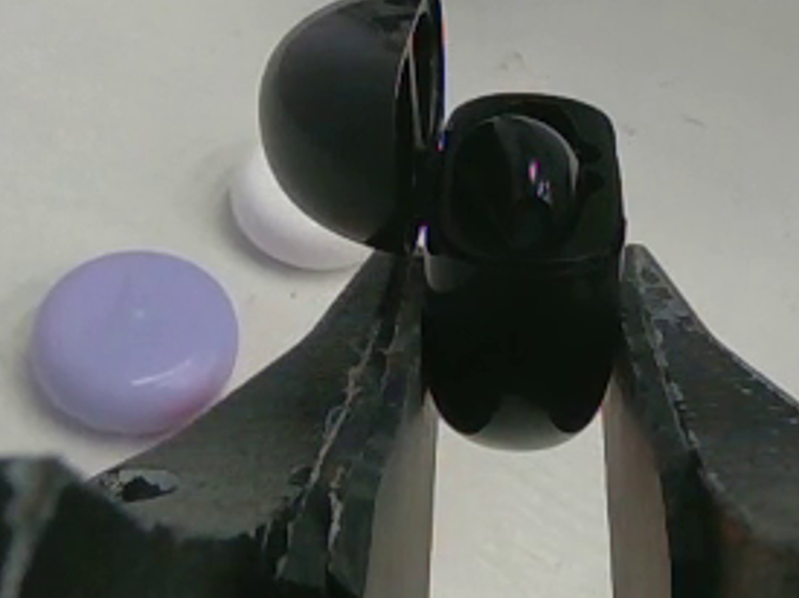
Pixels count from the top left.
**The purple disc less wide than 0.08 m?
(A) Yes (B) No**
(A) Yes

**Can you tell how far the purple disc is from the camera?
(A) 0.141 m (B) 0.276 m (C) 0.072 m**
(B) 0.276 m

